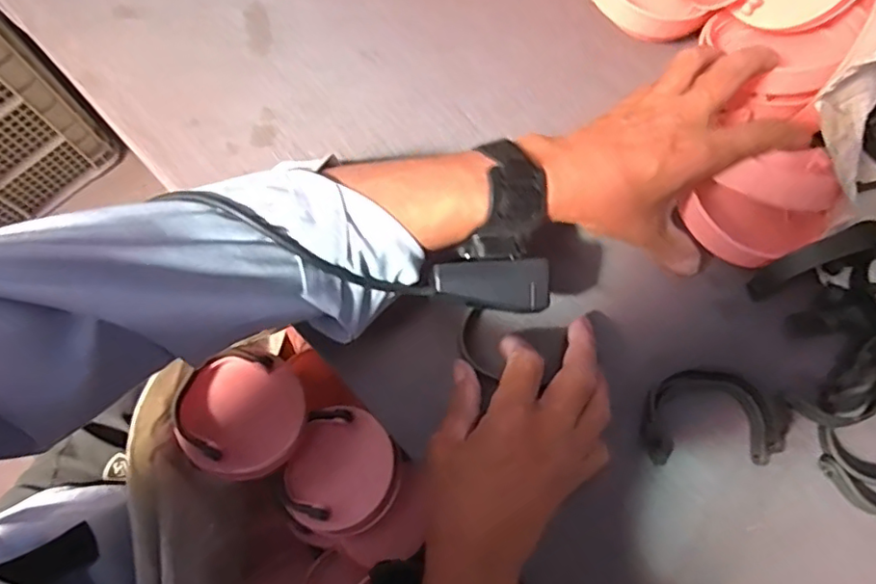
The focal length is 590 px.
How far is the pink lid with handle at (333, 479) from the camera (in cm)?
45.0
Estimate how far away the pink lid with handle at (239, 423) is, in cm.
44.2
